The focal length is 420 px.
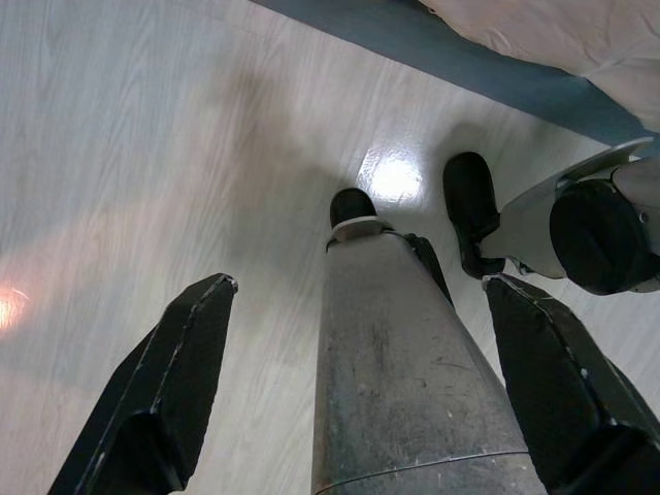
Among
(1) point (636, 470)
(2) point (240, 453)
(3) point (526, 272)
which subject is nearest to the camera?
(1) point (636, 470)

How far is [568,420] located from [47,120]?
72.3 cm

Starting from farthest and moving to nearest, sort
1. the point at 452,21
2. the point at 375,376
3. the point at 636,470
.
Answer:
the point at 452,21 → the point at 375,376 → the point at 636,470

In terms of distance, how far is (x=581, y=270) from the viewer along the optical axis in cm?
30.1

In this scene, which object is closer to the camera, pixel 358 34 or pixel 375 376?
pixel 375 376

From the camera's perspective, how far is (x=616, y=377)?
0.237 ft

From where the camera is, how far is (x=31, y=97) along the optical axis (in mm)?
594

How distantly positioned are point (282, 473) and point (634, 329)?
61.2cm

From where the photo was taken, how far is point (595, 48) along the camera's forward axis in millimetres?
314

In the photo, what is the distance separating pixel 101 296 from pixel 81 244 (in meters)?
0.084

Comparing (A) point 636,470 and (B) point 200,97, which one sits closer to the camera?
(A) point 636,470

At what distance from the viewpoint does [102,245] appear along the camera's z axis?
2.071 ft

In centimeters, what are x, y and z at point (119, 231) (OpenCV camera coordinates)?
(-32.0, -2.3, 62.6)

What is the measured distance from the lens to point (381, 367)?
151 mm

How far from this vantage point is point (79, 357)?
666 millimetres

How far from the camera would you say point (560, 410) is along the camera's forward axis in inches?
3.03

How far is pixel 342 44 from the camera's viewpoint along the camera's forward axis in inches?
22.30

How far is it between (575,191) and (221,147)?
1.503 feet

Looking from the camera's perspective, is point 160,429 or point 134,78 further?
point 134,78

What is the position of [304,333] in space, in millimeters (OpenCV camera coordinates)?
(-45, 136, 657)

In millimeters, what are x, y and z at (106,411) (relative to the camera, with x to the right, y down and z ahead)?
(-36, 26, 66)

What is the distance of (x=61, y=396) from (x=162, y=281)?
0.269 meters

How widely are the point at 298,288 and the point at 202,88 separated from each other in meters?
0.316
